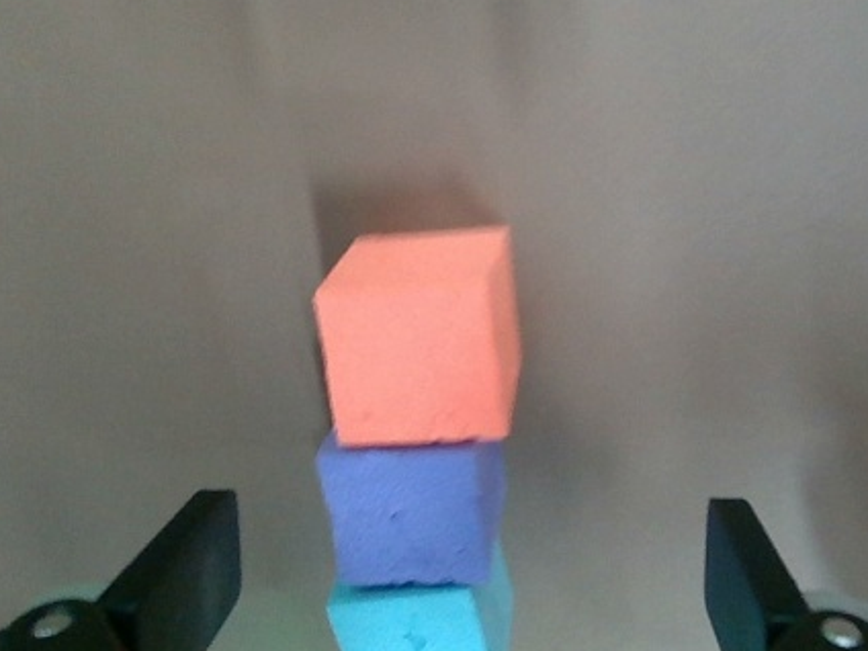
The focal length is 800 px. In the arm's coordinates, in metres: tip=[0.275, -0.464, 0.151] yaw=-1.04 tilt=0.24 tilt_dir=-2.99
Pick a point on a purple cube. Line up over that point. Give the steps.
Purple cube: pixel (416, 510)
Going straight down, the gripper lands at: (534, 270)
Offset right in the picture ≈ -0.040 m
Offset up in the picture ≈ -0.075 m
Picture right, in the arm's axes = (cos(yaw), sin(yaw)) = (cos(-1.04), sin(-1.04)) = (0.506, -0.862)
Picture up, in the arm's axes = (-sin(yaw), cos(yaw)) = (0.862, 0.506)
Move = offset right × picture right + offset up × picture up = -0.040 × (0.506, -0.862) + (-0.075) × (0.862, 0.506) = (-0.085, -0.003) m
Goal = tip + move = (0.275, -0.464) + (-0.085, -0.003) = (0.190, -0.467) m
Distance to move = √((-0.085)² + (-0.003)²) = 0.085 m
Already lined up (within 0.02 m)? 0.085 ≥ 0.02, so no
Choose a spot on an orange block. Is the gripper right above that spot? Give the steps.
Orange block: pixel (416, 310)
Going straight down, the gripper lands at: (534, 270)
Offset right in the picture ≈ -0.035 m
Offset up in the picture ≈ 0.006 m, ignoring height (the point only appears below the landing spot because of the viewpoint)
Picture right, in the arm's axes = (cos(yaw), sin(yaw)) = (cos(-1.04), sin(-1.04)) = (0.506, -0.862)
Picture up, in the arm's axes = (-sin(yaw), cos(yaw)) = (0.862, 0.506)
Move = offset right × picture right + offset up × picture up = -0.035 × (0.506, -0.862) + 0.006 × (0.862, 0.506) = (-0.013, 0.033) m
Goal = tip + move = (0.275, -0.464) + (-0.013, 0.033) = (0.262, -0.431) m
Distance to move = √((-0.013)² + 0.033²) = 0.035 m
Lined up (within 0.02 m)? 0.035 ≥ 0.02, so no
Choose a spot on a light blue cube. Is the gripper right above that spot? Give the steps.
Light blue cube: pixel (424, 649)
Going straight down, the gripper lands at: (534, 270)
Offset right in the picture ≈ -0.040 m
Offset up in the picture ≈ -0.140 m
Picture right, in the arm's axes = (cos(yaw), sin(yaw)) = (cos(-1.04), sin(-1.04)) = (0.506, -0.862)
Picture up, in the arm's axes = (-sin(yaw), cos(yaw)) = (0.862, 0.506)
Move = offset right × picture right + offset up × picture up = -0.040 × (0.506, -0.862) + (-0.140) × (0.862, 0.506) = (-0.141, -0.036) m
Goal = tip + move = (0.275, -0.464) + (-0.141, -0.036) = (0.134, -0.500) m
Distance to move = √((-0.141)² + (-0.036)²) = 0.146 m
Lined up (within 0.02 m)? 0.146 ≥ 0.02, so no
